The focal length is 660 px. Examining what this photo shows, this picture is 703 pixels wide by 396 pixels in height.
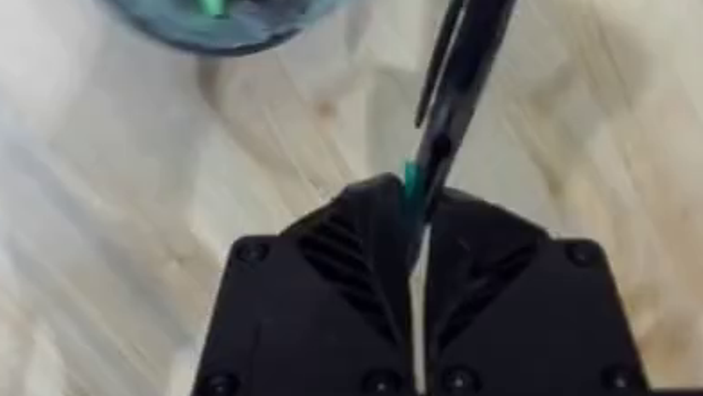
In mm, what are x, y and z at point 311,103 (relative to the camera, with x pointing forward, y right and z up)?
(360, -22, 52)

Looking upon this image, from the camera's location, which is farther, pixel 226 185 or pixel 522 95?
pixel 226 185

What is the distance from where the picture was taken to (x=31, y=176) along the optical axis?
0.390 m

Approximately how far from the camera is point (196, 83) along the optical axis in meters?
0.360

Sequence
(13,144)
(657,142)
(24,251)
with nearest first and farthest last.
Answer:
(657,142) < (13,144) < (24,251)

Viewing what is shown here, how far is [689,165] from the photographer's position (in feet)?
1.178

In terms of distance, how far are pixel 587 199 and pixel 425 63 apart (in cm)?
12.5

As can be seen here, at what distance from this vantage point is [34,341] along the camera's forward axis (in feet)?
1.435

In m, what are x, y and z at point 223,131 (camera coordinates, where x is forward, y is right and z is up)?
(0.370, -0.070, 0.037)

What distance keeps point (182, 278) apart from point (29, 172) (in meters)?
0.104

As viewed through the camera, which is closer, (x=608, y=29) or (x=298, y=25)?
(x=298, y=25)

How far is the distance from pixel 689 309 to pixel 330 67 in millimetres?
267

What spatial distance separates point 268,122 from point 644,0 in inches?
8.31

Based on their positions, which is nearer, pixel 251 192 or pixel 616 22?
pixel 616 22

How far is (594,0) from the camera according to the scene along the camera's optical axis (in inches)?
12.78

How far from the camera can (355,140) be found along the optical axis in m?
0.367

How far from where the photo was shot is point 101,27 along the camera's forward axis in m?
0.350

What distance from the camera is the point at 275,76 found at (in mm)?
355

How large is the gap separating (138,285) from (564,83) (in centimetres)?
27.8

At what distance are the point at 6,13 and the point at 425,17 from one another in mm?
217

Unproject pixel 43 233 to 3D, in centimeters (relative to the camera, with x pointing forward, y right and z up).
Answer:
(40.5, -17.9, -2.0)

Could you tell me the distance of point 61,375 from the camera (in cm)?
44.8

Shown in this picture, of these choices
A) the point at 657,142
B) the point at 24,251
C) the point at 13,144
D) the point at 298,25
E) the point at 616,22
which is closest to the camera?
the point at 298,25
